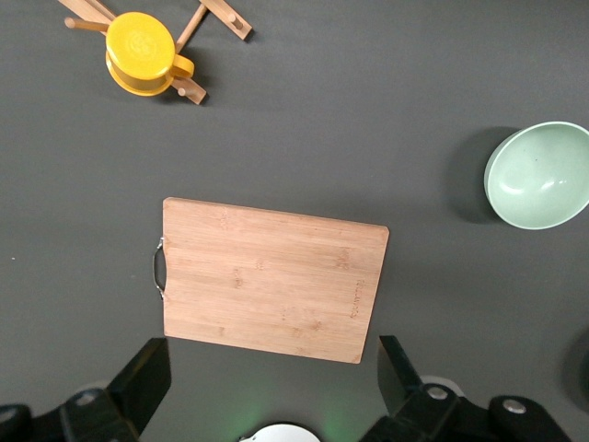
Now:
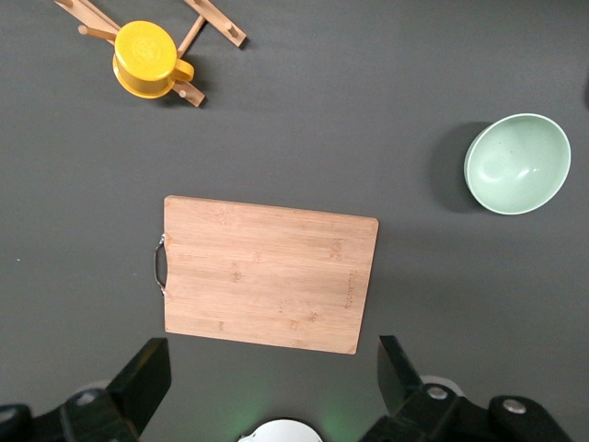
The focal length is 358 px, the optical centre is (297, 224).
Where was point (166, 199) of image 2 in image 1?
[164, 201]
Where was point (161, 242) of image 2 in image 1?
[160, 245]
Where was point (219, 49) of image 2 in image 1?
[222, 41]
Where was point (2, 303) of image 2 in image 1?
out of view
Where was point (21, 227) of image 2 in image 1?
[15, 226]
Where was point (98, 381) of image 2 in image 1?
[98, 381]
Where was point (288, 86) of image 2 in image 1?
[297, 83]
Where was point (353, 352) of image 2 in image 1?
[358, 361]
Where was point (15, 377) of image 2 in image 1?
[13, 374]
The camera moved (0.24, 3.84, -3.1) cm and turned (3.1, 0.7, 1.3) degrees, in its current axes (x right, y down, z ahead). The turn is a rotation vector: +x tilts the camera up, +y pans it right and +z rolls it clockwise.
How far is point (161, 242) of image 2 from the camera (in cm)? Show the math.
Match in image 1: (160, 245)
Lens distortion: small
With the camera's turn undone = (160, 245) rotated by (-3.1, -0.7, -1.3) degrees = (155, 268)
Shift in y = 268 − 242 = 26 px
Pixels from centre = 268 − 224 = 44 px
Depth = (focal length × move down − pixels from centre × move ahead) / shift = (358 × 3.84 − 44 × (-3.1)) / 26 = (1374.72 − (-136.4)) / 26 = 1511.12 / 26 = 58.1 cm
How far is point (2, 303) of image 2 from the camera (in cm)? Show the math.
Match in image 1: out of view, so can't triangulate
Depth by eye ≈ 62.2 cm
